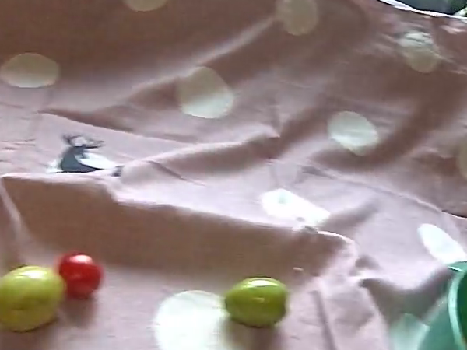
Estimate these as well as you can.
Is the green fruit @ (256, 302) over 0.063 metres wide? Answer: no
In image coordinates, must the pink cloth @ (312, 133) move up or down to reach the green fruit @ (256, 302)? Answer: down
Which way does the green fruit @ (256, 302) need to move relative to the camera to reach the pink cloth @ (312, 133), farther or closer? Answer: farther
what sideways direction should the pink cloth @ (312, 133) move in to be centred in the image horizontally? Answer: left
